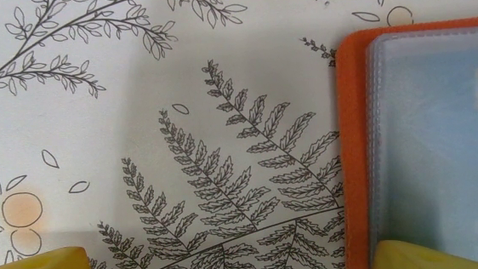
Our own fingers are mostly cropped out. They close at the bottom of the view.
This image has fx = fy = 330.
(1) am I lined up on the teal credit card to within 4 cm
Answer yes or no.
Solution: No.
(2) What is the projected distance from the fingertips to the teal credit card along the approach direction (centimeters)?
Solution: Roughly 1.6 cm.
